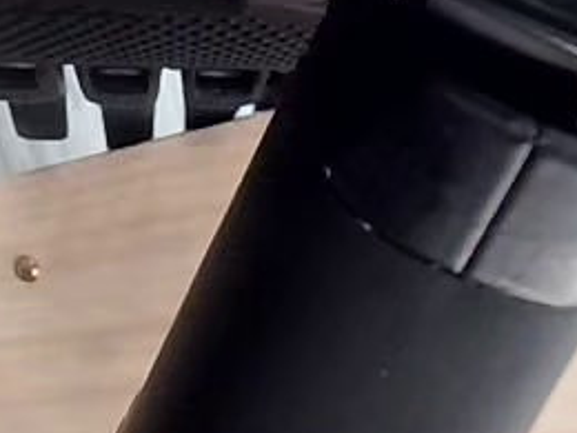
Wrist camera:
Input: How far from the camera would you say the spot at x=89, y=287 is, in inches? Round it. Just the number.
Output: 8
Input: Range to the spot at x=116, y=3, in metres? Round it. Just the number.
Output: 0.07
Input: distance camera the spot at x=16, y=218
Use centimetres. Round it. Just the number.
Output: 21
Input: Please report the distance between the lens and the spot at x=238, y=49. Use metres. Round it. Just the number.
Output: 0.08
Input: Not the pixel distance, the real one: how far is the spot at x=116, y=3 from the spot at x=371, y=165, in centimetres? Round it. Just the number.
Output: 3
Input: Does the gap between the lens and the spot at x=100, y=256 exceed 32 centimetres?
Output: no
